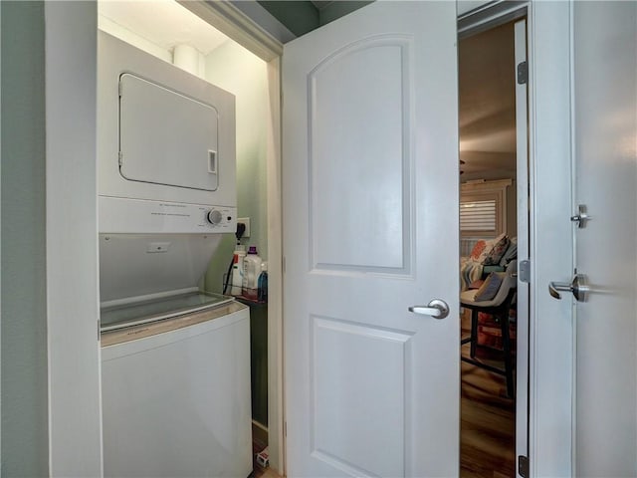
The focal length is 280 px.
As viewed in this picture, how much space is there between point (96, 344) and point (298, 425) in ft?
3.26

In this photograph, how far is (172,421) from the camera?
1.04 m

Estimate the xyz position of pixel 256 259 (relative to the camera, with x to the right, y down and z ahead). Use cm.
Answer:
(-36, 12, 161)

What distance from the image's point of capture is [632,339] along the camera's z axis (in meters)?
0.43

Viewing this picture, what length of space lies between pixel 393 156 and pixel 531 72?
1.68 feet

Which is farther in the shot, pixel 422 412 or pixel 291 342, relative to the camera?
pixel 291 342

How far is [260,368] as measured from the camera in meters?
1.63

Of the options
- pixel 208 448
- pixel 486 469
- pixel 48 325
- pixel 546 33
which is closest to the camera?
pixel 48 325

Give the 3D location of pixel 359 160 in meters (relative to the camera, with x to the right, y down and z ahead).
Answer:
(0.16, -0.31, 1.11)

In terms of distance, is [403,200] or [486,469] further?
[486,469]

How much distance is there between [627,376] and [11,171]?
1.18 meters

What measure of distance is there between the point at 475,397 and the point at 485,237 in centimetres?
437

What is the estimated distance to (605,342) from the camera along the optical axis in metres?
0.55

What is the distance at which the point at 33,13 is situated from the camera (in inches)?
23.4

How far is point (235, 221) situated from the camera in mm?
1467

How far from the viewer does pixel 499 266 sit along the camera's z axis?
2898 millimetres

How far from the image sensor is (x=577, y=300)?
0.75m

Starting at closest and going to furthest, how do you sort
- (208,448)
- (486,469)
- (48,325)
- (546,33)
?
(48,325), (546,33), (208,448), (486,469)

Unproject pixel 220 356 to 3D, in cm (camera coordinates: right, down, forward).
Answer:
(-43, 51, 121)

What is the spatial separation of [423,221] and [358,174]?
32 centimetres

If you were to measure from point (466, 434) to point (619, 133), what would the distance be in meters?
1.86

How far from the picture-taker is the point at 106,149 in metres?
1.01
